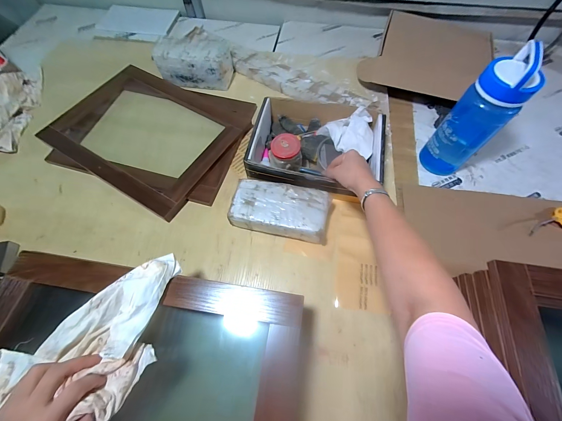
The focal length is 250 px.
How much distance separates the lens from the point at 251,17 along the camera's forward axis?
0.963m

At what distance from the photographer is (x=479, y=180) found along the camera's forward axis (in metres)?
0.646

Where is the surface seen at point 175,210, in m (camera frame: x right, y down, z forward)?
(-0.249, 0.001, 0.575)

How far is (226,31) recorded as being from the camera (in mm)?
903

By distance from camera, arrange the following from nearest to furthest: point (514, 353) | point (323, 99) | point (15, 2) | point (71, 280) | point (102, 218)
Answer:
point (514, 353) → point (71, 280) → point (102, 218) → point (323, 99) → point (15, 2)

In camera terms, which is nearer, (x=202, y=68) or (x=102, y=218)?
(x=102, y=218)

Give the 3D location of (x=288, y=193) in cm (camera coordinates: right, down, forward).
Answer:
(1.6, -3.8, 54.0)

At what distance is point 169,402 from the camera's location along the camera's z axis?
0.473 meters

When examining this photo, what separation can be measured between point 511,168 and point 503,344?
21.69 inches

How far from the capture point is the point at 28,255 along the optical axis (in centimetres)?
39.8

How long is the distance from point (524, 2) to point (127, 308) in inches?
53.25

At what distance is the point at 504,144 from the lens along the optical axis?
68.5cm

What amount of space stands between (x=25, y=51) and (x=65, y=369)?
3.763ft

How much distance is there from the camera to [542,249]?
573 mm

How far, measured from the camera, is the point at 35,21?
966 mm

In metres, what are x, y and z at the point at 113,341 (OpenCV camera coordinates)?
(-0.215, 0.169, 0.315)

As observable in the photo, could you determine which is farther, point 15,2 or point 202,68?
point 15,2

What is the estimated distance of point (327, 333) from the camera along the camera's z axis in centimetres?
46.6

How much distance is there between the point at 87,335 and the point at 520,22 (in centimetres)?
143.2

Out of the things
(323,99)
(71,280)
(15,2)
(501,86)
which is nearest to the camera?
(71,280)

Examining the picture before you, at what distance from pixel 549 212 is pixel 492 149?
20.2 centimetres

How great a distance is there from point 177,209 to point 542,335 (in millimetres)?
665

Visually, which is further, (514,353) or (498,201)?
(498,201)
